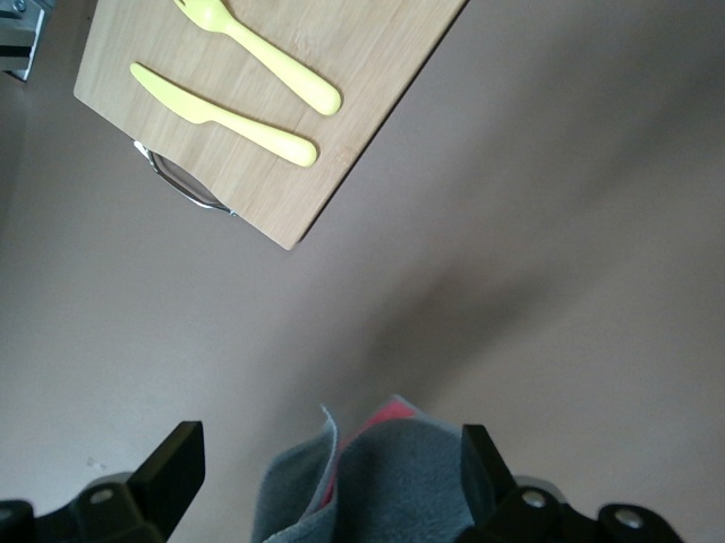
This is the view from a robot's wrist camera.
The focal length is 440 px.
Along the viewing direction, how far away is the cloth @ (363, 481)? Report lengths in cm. 18.2 centimeters
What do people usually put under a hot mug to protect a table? A coaster
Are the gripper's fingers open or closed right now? Open
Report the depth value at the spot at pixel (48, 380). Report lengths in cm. 56.9 centimeters
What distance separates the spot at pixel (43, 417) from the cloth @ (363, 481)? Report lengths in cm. 62.4 centimeters
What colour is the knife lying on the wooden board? Pale yellow-green
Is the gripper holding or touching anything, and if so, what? It seems to have a grey-blue and red cloth between its fingers, touching at least the right one.
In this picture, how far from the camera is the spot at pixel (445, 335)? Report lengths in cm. 42.9 centimeters
